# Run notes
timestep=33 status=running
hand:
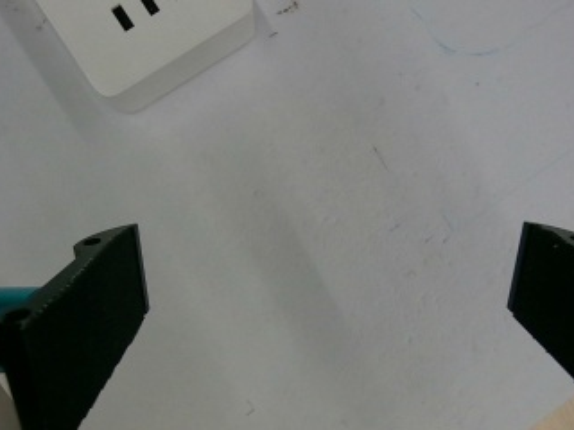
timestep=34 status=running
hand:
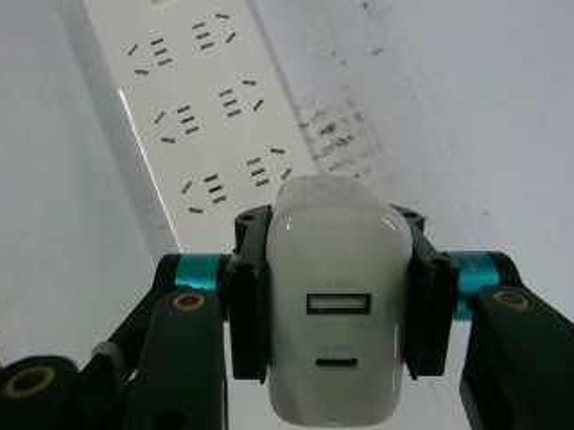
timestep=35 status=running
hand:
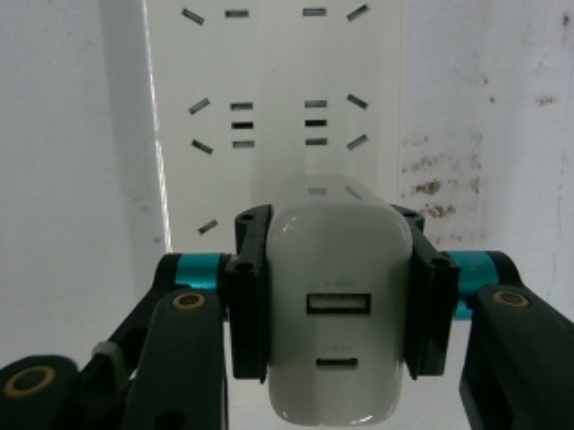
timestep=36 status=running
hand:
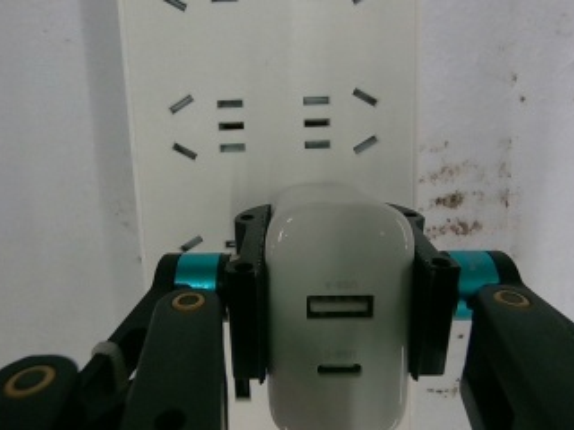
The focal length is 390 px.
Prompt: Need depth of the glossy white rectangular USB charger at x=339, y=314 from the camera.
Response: Maybe 8.1 cm.

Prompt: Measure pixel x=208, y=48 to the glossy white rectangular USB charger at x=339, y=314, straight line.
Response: ~8.0 cm

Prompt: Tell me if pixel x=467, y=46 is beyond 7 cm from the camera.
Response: yes

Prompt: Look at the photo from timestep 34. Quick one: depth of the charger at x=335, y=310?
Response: Estimated at 8.1 cm.

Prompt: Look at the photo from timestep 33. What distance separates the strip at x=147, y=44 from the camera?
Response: Looks like 17.7 cm.

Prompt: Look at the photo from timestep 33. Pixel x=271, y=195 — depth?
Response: That's 21.4 cm.

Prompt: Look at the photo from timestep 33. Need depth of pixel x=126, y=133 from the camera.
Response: Around 20.7 cm.

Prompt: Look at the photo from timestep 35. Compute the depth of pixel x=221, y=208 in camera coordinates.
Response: Pixel x=221, y=208 sits about 13.9 cm away.

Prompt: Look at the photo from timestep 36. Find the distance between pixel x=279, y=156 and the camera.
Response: Looks like 11.5 cm.

